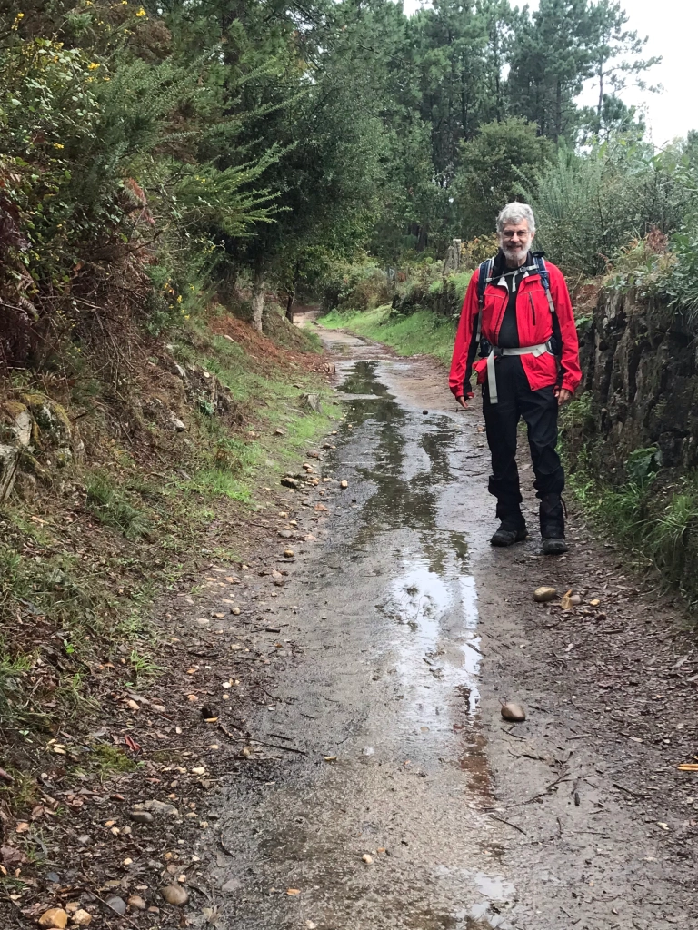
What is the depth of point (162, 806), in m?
2.77
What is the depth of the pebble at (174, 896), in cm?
235.9
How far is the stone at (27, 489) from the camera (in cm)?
435.9
